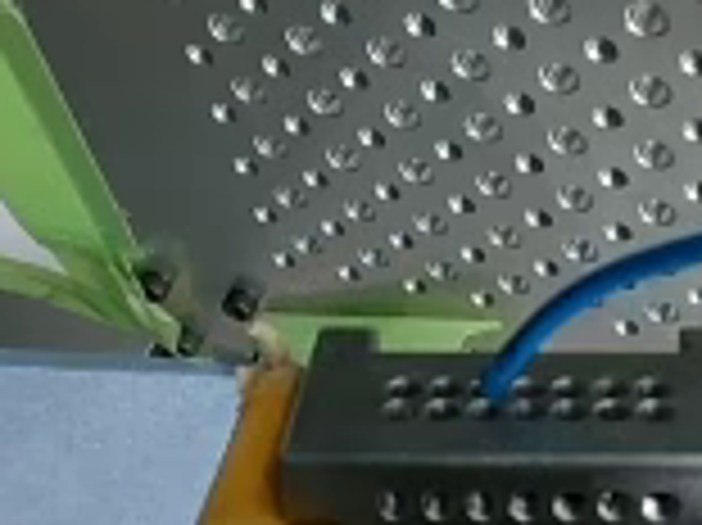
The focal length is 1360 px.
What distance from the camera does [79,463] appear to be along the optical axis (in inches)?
20.04

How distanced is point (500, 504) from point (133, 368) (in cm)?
36.8

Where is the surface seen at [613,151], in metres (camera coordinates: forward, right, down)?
(0.300, 0.059, -0.025)

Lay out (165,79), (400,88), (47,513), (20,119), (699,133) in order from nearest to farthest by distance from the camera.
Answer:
(699,133) < (400,88) < (165,79) < (20,119) < (47,513)

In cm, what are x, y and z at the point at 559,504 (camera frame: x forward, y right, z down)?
(11.1, 1.7, 2.0)

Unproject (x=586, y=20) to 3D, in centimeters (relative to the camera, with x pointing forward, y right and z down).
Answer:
(27.1, 4.7, -4.9)

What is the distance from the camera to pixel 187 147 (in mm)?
365

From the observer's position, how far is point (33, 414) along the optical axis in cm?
49.3

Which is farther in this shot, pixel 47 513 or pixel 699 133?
pixel 47 513

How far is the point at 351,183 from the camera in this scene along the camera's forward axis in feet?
1.14

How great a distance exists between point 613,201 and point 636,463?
21.2cm

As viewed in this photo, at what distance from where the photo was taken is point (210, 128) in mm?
354

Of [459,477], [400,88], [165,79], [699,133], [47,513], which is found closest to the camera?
[459,477]

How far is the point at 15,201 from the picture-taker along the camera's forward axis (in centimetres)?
42.4

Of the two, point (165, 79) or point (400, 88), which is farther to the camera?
point (165, 79)

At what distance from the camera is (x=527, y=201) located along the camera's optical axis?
327mm

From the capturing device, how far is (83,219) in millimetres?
416

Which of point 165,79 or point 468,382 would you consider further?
point 165,79

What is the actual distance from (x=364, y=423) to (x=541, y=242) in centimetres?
22.8

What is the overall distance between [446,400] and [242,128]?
23.9 centimetres

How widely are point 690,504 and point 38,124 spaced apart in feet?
0.98

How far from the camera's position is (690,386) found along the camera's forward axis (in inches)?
4.57

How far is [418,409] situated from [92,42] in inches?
9.72
